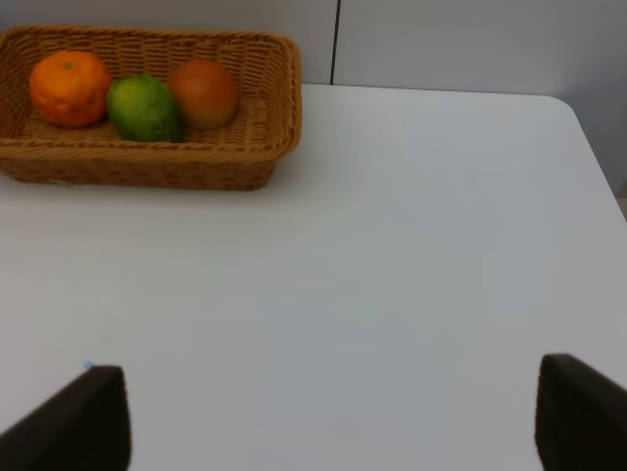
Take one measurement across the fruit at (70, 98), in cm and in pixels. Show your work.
Real span ≈ 7.0 cm
Endpoints: (70, 51), (70, 127)
Span in the image = 127 − 51 = 76 px
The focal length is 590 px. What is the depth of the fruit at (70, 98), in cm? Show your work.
Distance = focal length × real span / span in the image = 590 × 7.0 / 76 = 54.3 cm
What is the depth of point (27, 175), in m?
0.524
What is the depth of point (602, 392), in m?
0.100
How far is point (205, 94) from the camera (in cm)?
56.4
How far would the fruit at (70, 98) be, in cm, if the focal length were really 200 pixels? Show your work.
Distance = focal length × real span / span in the image = 200 × 7.0 / 76 = 18.4 cm
